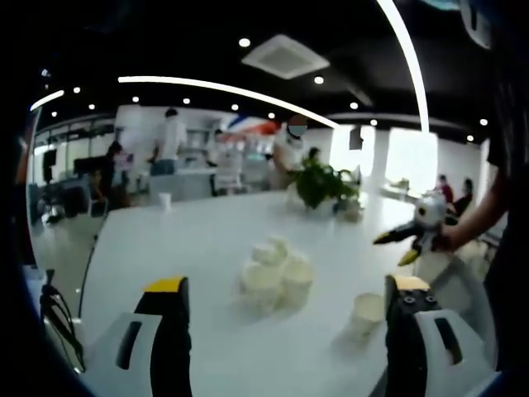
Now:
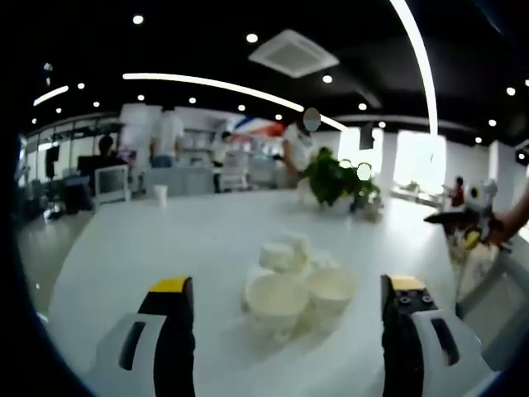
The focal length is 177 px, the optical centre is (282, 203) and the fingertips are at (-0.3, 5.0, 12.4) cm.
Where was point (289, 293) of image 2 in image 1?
[273, 278]
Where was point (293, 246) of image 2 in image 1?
[276, 246]
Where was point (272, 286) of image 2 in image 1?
[261, 273]
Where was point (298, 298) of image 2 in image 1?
[277, 280]
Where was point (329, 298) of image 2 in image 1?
[297, 280]
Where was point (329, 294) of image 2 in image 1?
[297, 278]
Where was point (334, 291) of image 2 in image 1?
[301, 277]
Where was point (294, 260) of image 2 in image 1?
[277, 256]
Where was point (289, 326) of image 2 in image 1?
[272, 298]
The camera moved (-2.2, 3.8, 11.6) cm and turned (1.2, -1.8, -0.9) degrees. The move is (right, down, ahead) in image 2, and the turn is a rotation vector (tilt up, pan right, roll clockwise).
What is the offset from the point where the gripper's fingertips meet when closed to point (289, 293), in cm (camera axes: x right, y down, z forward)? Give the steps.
In image 1: (273, 278)
Lens distortion: too large to triangulate
Depth ≈ 18.7 cm
Right of the camera ≈ 0.9 cm
Down from the camera ≈ 10.4 cm
From the fingertips = (right, down, depth) - fingertips = (0.9, 10.4, 18.7) - (-0.3, 5.0, 12.4) = (1.2, 5.4, 6.3) cm
Between the fingers? no
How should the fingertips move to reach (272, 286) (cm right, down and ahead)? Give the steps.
In image 1: (261, 273)
Lens distortion: small
Without the rotation = (261, 273) rotated by (-1.2, 1.8, 0.9) degrees = (265, 277)
Parallax in y = 277 - 286 = -9 px, too small to triangulate
Depth ≈ 19.6 cm
Right of the camera ≈ -1.1 cm
Down from the camera ≈ 10.1 cm
From the fingertips = (right, down, depth) - fingertips = (-1.1, 10.1, 19.6) - (-0.3, 5.0, 12.4) = (-0.8, 5.1, 7.2) cm
Between the fingers? no
